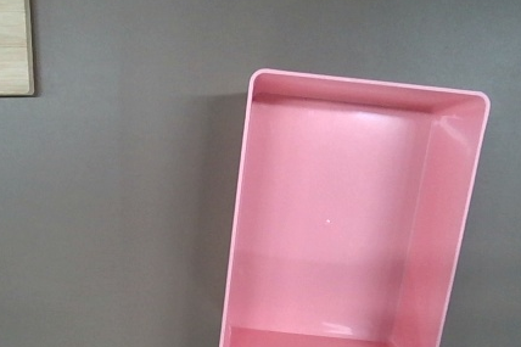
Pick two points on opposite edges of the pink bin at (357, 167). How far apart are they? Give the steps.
Physical size ≈ 25.4 cm
Opposite edges: (235, 216), (460, 241)
Size in the image = √((460 - 235)² + (241 - 216)²) = 226 px
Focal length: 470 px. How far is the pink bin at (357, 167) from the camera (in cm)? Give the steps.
Distance from the camera = focal length × physical size / size in the image = 470 × 25.4 / 226 = 52.8 cm
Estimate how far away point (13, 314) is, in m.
0.628
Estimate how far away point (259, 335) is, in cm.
60.9
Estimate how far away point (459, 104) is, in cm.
50.3
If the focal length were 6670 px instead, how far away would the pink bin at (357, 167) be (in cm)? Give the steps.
Distance from the camera = focal length × physical size / size in the image = 6670 × 25.4 / 226 = 749.6 cm
